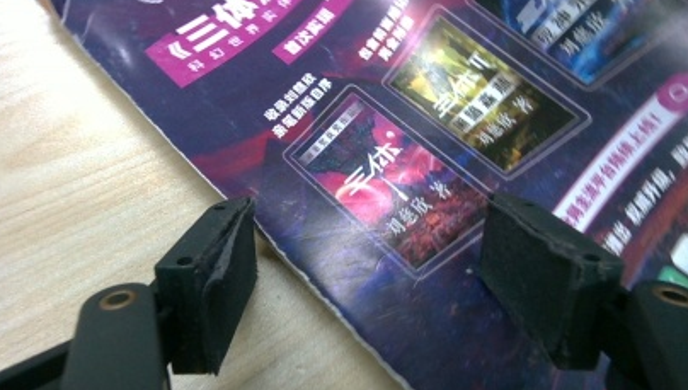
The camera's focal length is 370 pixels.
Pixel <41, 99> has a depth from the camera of 13.2 centimetres.
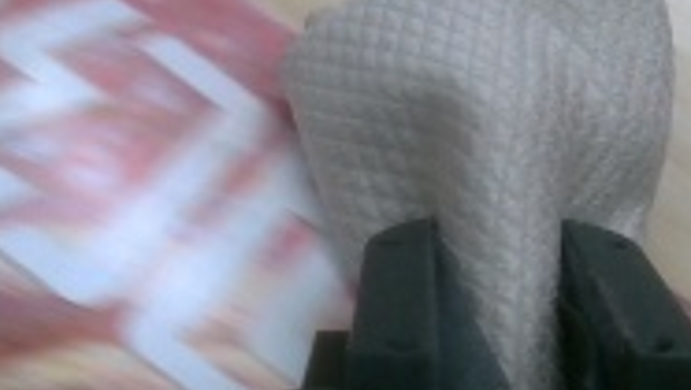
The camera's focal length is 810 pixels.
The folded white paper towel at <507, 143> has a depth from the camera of 9.2 centimetres.
